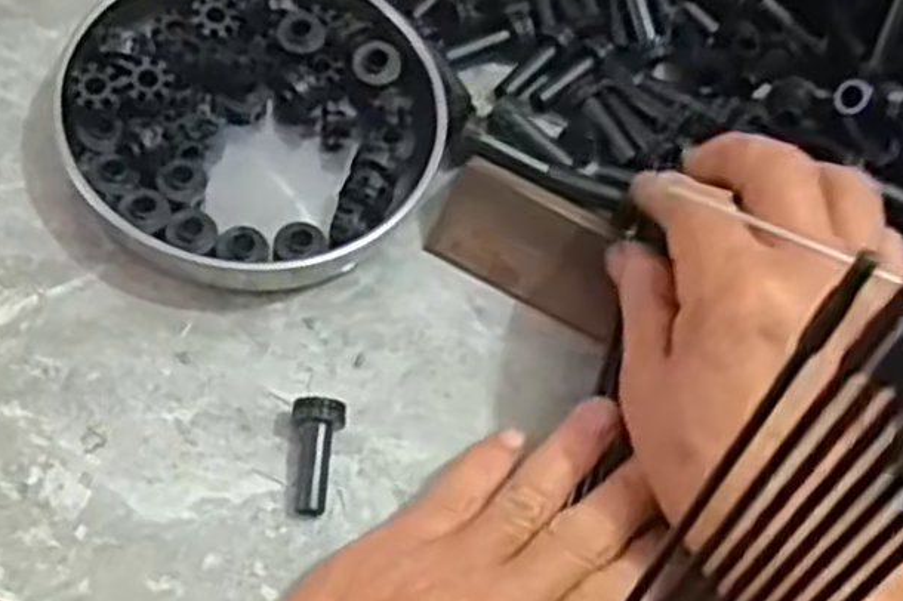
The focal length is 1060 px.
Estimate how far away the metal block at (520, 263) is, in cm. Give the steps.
Opposite edges: (430, 218), (616, 316)
Physical size: about 7.6 cm
Size in the image = sqrt((616 - 430)^2 + (316 - 218)^2) = 210 px
Depth = focal length * physical size / size in the image = 1060 * 7.6 / 210 = 38.4 cm
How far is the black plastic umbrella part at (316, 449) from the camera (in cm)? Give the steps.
Opposite edges: (317, 395), (317, 518)
Physical size: about 4.1 cm
Size in the image = 518 - 395 = 123 px
Depth = focal length * physical size / size in the image = 1060 * 4.1 / 123 = 35.3 cm
